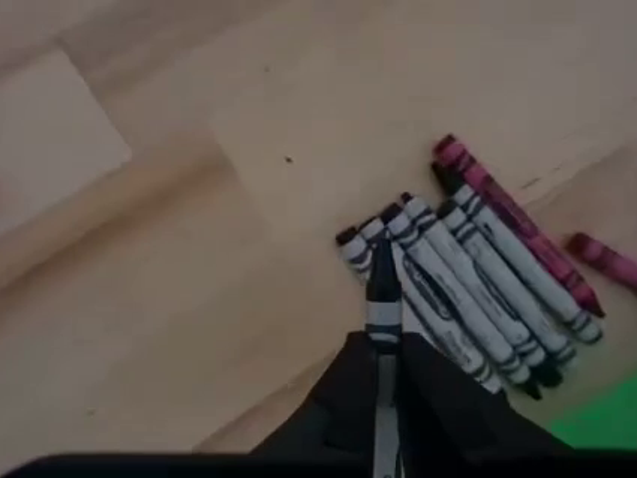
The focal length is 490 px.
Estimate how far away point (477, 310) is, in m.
0.174
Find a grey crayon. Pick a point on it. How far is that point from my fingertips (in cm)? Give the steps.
Where the fingertips would meet: at (383, 358), depth ≈ 11.0 cm
Grey crayon: at (556, 343), depth ≈ 17.9 cm
Forward = object depth - fingertip depth = 17.9 - 11.0 = 6.9 cm
Right of the fingertips ≈ 7.0 cm
Down from the fingertips ≈ 0.7 cm
Total distance = sqrt(forward^2 + right^2 + down^2) = sqrt(6.9^2 + 7.0^2 + 0.7^2) = 9.9 cm
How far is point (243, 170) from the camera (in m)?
0.165
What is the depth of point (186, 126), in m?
0.162
